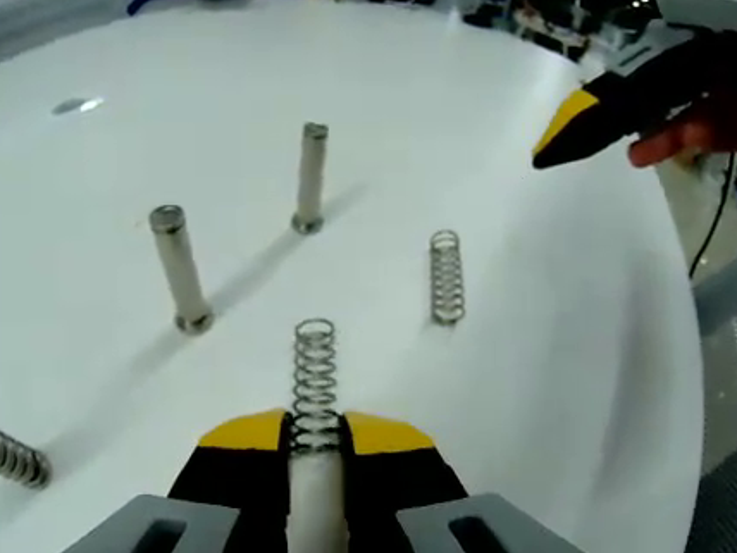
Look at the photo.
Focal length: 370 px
Q1. How do the surface at (x=384, y=271) and the surface at (x=514, y=402) compare, which is closer to the camera?
A1. the surface at (x=514, y=402)

Q2. How far off is the surface at (x=486, y=317) from whoever took this picture? (in cm)
A2. 17.2 centimetres

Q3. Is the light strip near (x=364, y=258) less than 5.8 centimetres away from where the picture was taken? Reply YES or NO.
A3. light strip not found

Q4. spring visible? Reply YES or NO.
A4. YES

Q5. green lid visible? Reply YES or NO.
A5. NO

